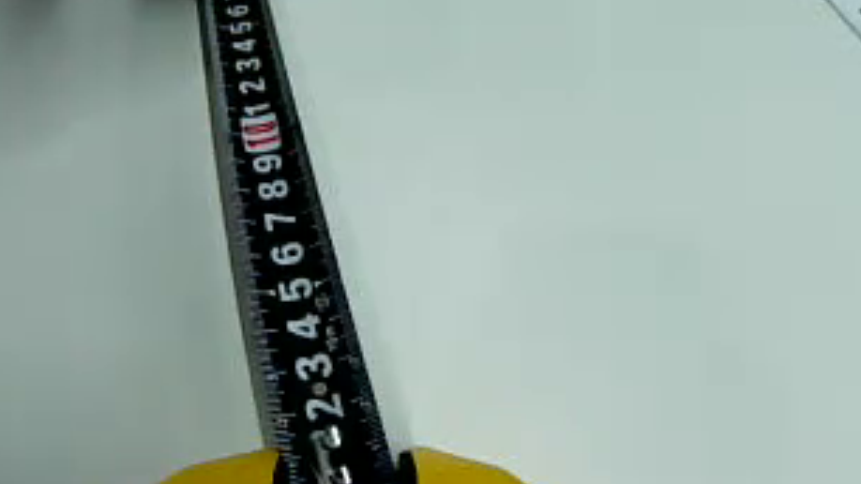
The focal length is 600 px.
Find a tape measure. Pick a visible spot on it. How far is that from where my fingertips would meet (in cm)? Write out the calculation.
Where the fingertips would meet: pixel (365, 430), depth ~ 12.5 cm
Tape measure: pixel (319, 412), depth ~ 11.4 cm
Forward = object depth - fingertip depth = 11.4 - 12.5 = -1.1 cm
Right of the fingertips ~ -1.0 cm
Down from the fingertips ~ -1.0 cm
Distance = sqrt(forward**2 + right**2 + down**2) = sqrt((-1.1)**2 + (-1.0)**2 + (-1.0)**2) = 1.8 cm
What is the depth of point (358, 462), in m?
0.108
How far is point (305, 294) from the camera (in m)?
0.134
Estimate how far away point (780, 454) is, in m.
0.116
